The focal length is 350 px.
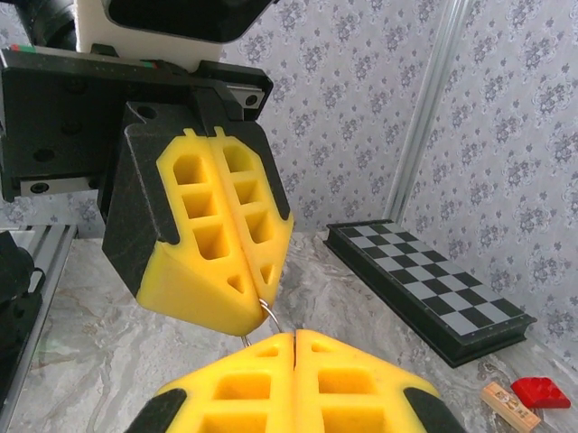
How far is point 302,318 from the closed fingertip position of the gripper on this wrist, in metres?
0.456

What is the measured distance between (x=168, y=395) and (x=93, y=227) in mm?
720

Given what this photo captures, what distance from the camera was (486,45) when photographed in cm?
68.7

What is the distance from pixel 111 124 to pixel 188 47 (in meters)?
0.043

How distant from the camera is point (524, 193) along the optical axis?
622 mm

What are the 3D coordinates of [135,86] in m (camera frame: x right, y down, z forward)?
(-0.049, -0.042, 0.112)

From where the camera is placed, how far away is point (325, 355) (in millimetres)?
76

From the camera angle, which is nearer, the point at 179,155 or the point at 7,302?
the point at 179,155

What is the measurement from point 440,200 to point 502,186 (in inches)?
6.09

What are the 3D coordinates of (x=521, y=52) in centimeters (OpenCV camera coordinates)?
(41.4, -29.4, 62.4)

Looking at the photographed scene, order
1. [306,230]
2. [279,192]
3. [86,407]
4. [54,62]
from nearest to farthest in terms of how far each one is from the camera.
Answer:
[54,62], [279,192], [86,407], [306,230]

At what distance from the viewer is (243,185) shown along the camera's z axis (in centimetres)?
12.1

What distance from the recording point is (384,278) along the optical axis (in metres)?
0.604

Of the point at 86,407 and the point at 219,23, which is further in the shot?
the point at 86,407

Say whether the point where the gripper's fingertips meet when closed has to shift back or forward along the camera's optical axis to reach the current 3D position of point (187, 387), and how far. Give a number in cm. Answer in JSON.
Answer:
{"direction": "back", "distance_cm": 2.8}

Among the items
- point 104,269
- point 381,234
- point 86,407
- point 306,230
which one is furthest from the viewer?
point 306,230

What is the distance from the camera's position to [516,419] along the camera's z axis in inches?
16.27

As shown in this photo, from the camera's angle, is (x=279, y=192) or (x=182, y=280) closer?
(x=182, y=280)

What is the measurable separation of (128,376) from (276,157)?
0.497m

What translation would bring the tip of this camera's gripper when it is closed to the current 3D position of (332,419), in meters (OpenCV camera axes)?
(0.006, -0.001, -0.034)

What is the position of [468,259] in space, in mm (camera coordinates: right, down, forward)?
(370, 88, 730)

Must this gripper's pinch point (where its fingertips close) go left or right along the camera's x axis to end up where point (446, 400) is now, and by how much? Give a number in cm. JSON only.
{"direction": "right", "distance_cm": 19.4}

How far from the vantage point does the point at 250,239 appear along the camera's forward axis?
0.115 metres

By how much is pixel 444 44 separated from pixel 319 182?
0.399 metres

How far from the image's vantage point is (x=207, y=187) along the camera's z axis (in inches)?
4.35

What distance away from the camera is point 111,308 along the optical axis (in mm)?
488

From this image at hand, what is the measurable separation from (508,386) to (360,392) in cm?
52.4
